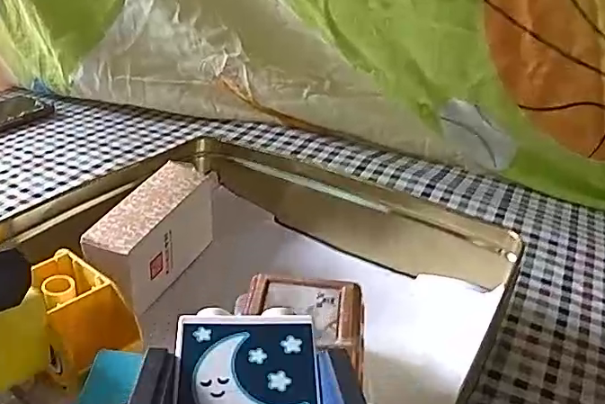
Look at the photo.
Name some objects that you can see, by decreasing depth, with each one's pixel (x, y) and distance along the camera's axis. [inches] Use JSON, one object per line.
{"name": "small cardboard box", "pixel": [150, 237], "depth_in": 9.5}
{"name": "yellow toy block", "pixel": [86, 314], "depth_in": 7.6}
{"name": "brown wooden block", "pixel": [334, 308], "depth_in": 7.6}

